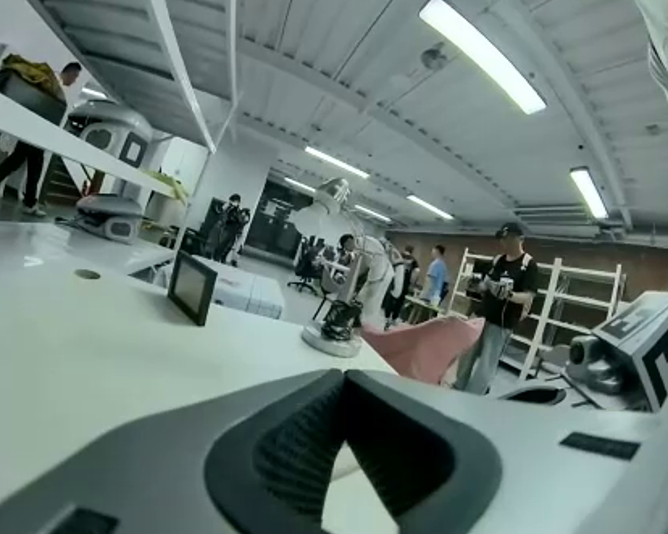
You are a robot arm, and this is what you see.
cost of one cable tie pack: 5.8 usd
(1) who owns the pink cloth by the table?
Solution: there's no way to tell from the photo who owns it.
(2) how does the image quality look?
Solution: a bit blurry, with wide-angle distortion
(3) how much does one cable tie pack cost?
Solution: one cable tie pack costs 5.8 usd.
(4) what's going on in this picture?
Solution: a wide-angle view past a dark gripper shows a white table in a big workshop-like room, with several people standing around and metal shelves in the background.
(5) Depth estimate for the small dark upright screen at <189, 287>, please.
Solution: 0.47 m
